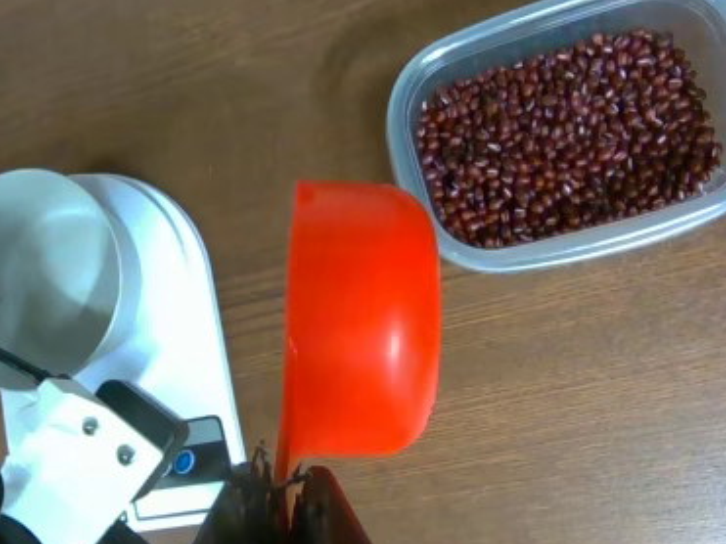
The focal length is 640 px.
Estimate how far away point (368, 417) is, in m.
0.110
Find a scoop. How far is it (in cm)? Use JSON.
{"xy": [339, 325], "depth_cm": 10.7}
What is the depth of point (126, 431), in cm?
26.7
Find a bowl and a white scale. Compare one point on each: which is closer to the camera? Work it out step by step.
Bowl: pixel (678, 2), depth ≈ 28.6 cm
White scale: pixel (169, 357), depth ≈ 37.3 cm
Compare the depths: 28.6 < 37.3
Closer: bowl
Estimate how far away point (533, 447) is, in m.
0.345
